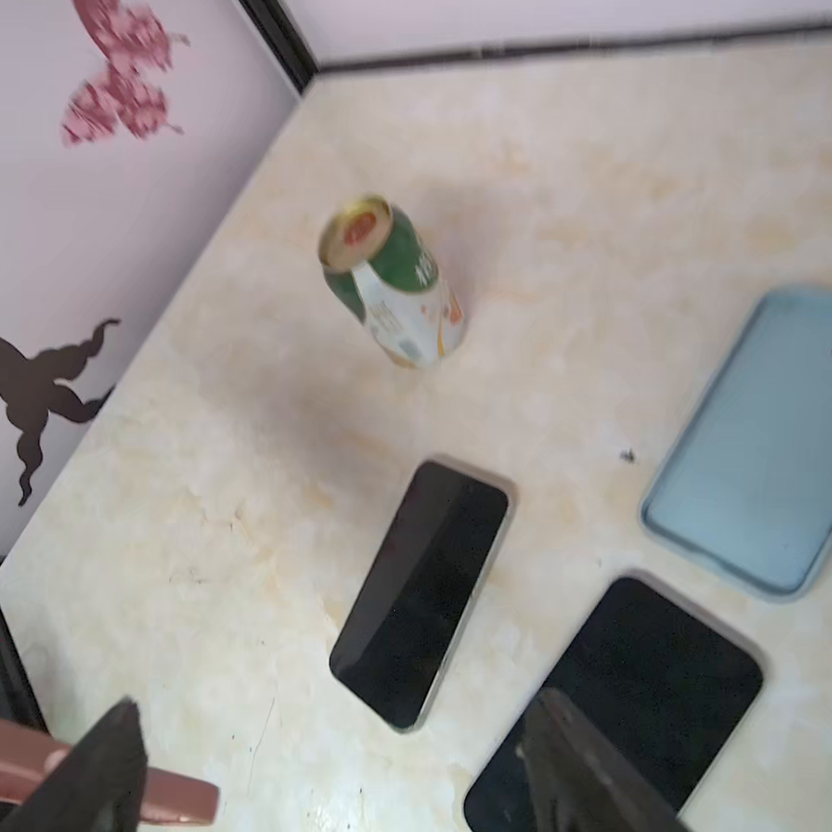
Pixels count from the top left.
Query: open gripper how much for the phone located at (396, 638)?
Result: 69 mm
